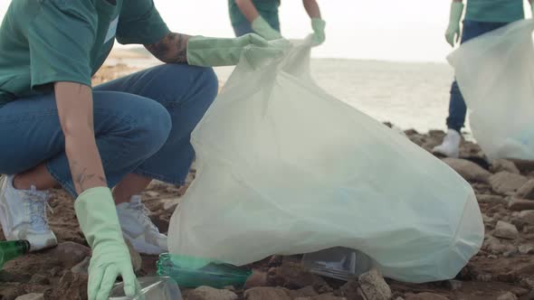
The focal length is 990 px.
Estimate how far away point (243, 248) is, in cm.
253.1
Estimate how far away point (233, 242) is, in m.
2.528
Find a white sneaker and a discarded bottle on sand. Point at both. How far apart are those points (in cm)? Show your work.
White sneaker: at (140, 228), depth ~ 288.7 cm
Discarded bottle on sand: at (201, 272), depth ~ 256.1 cm
Offset in the image plane ~ 21.7 cm
Depth offset = 288.7 - 256.1 = 32.6 cm
Distance = sqrt(offset in the image plane**2 + depth offset**2) = sqrt(21.7**2 + 32.6**2) = 39.2 cm
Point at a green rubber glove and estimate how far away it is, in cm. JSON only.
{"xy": [225, 50], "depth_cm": 280.8}
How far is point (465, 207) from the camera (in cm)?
261.5
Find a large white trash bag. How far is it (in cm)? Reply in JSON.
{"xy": [318, 181], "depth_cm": 255.6}
